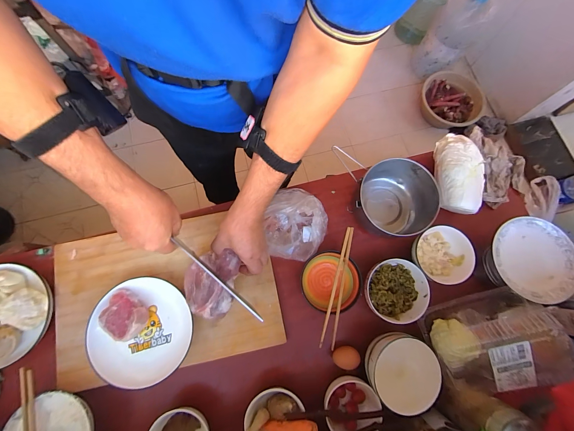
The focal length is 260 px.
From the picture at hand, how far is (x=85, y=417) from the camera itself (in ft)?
1.556

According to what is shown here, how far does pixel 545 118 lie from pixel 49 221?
283.4 cm

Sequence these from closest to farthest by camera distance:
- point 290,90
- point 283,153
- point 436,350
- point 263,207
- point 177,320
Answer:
point 290,90, point 283,153, point 263,207, point 436,350, point 177,320

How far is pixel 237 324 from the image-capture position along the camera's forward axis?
0.548 meters

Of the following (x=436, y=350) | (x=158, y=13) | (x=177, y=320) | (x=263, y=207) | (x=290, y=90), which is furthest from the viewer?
(x=177, y=320)

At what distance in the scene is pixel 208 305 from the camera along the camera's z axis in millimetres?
512

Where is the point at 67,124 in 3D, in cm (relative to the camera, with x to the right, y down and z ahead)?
(-22.0, -9.1, 25.7)

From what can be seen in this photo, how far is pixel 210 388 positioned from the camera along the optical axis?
55.0cm

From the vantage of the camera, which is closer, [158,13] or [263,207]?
[158,13]

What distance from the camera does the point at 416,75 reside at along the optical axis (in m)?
1.531

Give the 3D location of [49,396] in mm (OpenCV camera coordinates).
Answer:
(-448, 341, 486)

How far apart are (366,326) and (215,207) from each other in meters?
0.426

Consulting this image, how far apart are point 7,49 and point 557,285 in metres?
0.858

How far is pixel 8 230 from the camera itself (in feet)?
4.372

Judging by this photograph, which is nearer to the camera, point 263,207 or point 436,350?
point 263,207

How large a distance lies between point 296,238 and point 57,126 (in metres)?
0.410

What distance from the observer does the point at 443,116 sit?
1.463 m

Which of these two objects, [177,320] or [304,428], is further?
[177,320]

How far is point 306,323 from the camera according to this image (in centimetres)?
57.2

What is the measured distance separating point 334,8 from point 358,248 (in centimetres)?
46.9

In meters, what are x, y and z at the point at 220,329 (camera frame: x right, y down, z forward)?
(-0.140, 0.241, 0.541)

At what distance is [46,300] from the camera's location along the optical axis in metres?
0.543

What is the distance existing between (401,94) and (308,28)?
1.554 m
